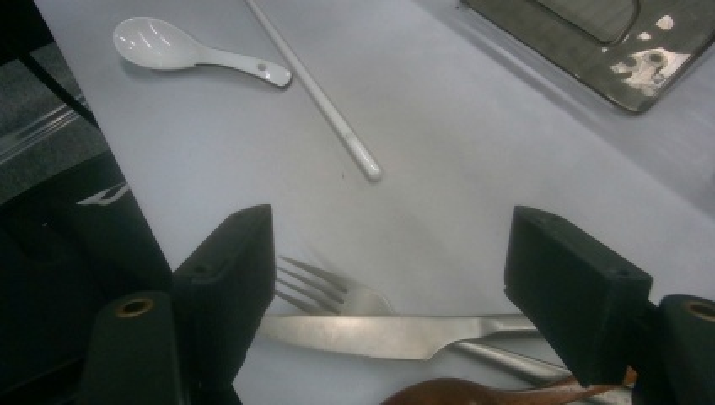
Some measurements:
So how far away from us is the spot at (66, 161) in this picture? 1065 mm
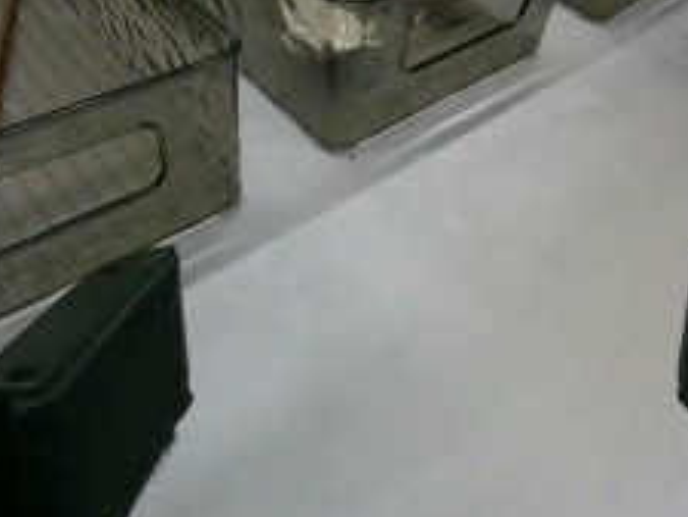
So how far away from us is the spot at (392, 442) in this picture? 220 mm
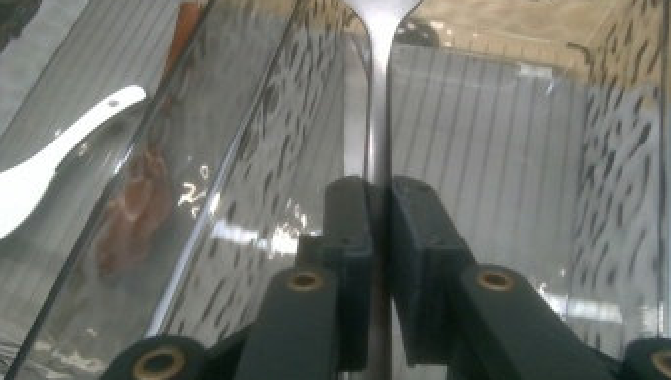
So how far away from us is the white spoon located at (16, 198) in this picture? 238 mm
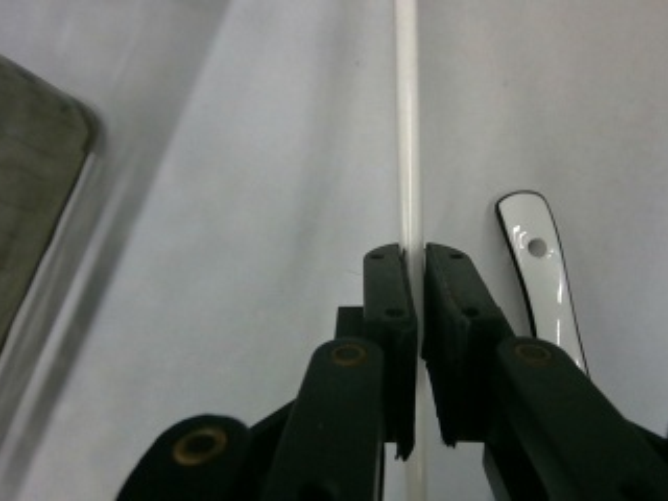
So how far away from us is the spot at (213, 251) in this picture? 158 mm
